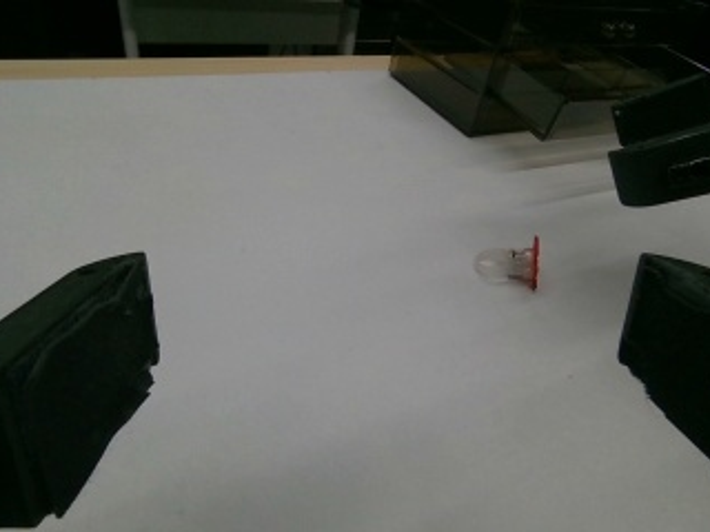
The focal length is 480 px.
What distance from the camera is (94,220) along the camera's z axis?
246 mm

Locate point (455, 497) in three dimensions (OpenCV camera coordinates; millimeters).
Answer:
(35, 81, 166)

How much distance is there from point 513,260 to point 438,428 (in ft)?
0.417

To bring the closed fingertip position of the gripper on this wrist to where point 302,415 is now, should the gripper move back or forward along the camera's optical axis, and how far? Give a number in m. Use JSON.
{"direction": "forward", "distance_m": 0.068}

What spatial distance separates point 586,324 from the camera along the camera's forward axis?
24.6 centimetres

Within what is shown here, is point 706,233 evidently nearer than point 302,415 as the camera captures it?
No

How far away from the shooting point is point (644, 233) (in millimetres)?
325

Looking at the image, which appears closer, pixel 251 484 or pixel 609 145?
pixel 251 484

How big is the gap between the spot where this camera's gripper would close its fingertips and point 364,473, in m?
0.085

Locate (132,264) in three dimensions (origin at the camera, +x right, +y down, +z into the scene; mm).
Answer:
(-39, 0, 84)

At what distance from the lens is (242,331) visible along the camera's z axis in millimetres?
207

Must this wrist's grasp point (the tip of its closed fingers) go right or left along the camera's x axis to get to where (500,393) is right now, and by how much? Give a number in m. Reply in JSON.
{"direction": "right", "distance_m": 0.051}

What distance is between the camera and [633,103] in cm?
23.5

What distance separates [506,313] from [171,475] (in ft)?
0.546

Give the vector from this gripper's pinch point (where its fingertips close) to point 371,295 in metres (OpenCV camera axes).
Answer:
(-0.002, 0.007, 0.123)

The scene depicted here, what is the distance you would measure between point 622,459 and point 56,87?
414 millimetres

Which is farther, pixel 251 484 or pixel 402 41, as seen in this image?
pixel 402 41

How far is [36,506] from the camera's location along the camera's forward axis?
62mm

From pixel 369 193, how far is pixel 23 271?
0.616ft

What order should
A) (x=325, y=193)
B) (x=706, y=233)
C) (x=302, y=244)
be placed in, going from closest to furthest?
1. (x=302, y=244)
2. (x=325, y=193)
3. (x=706, y=233)

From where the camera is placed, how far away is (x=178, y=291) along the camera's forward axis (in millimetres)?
218

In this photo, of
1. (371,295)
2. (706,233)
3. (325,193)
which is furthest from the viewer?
(706,233)

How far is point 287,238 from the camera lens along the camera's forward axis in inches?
10.20

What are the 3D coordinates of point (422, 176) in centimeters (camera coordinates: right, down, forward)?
(4.7, -6.2, 33.4)

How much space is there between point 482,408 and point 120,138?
0.892 ft

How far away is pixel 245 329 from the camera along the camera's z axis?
0.208 metres

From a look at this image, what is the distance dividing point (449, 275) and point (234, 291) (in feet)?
0.367
